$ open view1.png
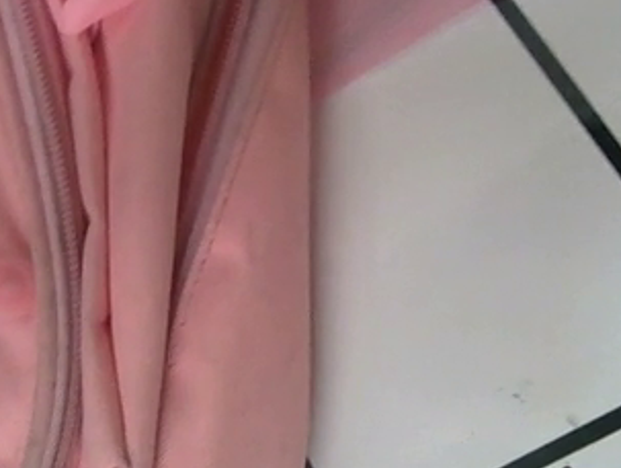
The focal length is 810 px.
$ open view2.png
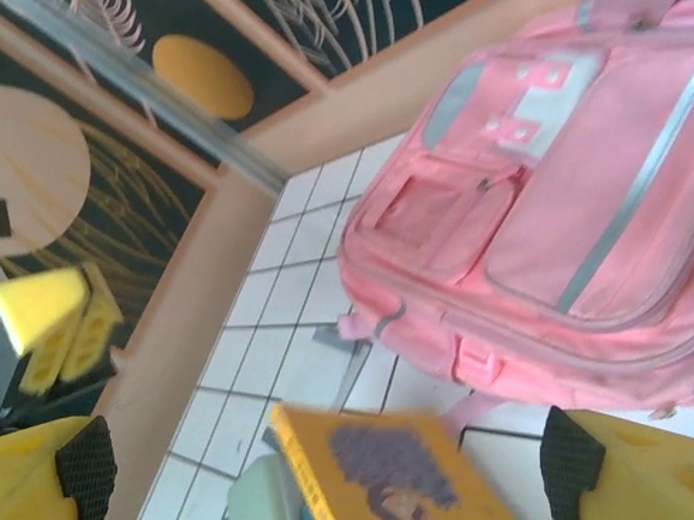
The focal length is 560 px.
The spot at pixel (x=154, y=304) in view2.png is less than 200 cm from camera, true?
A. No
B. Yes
B
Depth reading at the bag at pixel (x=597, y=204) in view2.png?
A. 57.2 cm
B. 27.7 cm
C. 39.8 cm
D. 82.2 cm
C
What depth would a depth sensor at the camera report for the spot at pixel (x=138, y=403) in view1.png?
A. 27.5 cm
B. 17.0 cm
B
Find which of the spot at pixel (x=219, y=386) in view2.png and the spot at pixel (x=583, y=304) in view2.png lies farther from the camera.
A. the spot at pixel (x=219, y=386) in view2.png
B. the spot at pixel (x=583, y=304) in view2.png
A
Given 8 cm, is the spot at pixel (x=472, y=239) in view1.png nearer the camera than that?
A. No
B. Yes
A
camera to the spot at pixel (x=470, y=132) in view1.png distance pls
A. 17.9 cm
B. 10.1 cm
A
